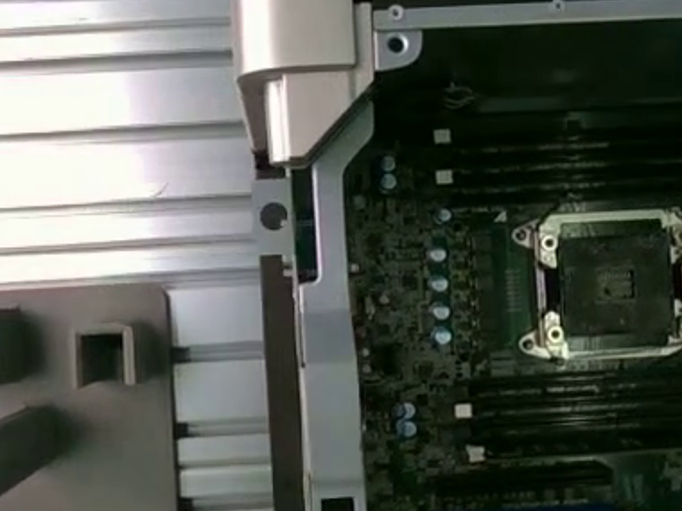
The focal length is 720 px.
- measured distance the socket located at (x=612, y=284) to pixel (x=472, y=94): 123 mm
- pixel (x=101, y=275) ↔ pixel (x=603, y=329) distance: 263 mm
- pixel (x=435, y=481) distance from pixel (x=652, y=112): 220 mm
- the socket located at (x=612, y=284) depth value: 371 mm
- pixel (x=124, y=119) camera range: 379 mm
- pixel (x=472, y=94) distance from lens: 339 mm
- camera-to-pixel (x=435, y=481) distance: 360 mm
